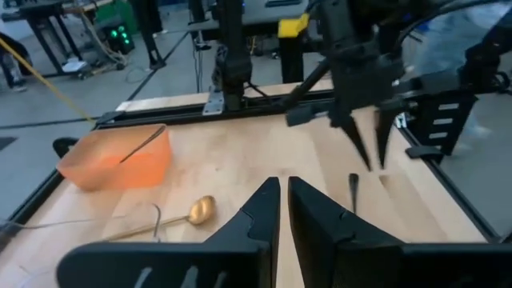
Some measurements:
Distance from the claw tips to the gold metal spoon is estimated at 32.6 cm.
